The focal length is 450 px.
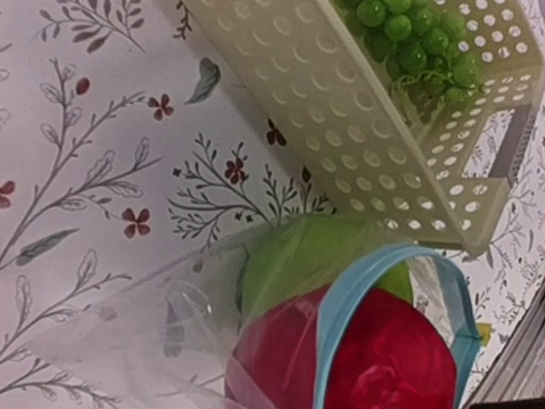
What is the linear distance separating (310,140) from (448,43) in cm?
13.9

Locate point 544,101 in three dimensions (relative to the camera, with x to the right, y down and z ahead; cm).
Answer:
(34.9, -13.9, 50.3)

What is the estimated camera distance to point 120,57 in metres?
0.194

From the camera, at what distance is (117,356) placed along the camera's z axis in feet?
0.604

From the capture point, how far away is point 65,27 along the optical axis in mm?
178

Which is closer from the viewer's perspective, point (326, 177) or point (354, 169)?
point (354, 169)

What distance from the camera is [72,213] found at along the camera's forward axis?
178 mm

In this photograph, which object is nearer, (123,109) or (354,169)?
(123,109)

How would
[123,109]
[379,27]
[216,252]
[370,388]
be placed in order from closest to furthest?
[370,388] < [123,109] < [216,252] < [379,27]

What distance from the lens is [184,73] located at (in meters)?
0.213

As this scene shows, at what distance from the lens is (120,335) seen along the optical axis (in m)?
0.186

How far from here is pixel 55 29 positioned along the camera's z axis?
0.175 metres

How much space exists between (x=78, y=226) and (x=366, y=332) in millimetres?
129

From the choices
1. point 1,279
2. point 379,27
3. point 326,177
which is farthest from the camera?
point 379,27

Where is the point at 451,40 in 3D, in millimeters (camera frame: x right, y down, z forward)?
(122, -116, 284)

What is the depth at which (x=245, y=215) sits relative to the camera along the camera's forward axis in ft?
0.750

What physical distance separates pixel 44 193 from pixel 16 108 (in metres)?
0.037

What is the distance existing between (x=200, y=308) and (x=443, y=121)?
22.7 centimetres

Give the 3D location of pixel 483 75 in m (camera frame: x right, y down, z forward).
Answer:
(0.173, -0.110, 0.338)

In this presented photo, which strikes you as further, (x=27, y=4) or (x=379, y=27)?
(x=379, y=27)

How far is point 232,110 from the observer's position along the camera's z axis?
8.96 inches

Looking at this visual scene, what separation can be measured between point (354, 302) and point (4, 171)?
14.6cm

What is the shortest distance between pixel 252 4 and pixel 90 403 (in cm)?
18.4
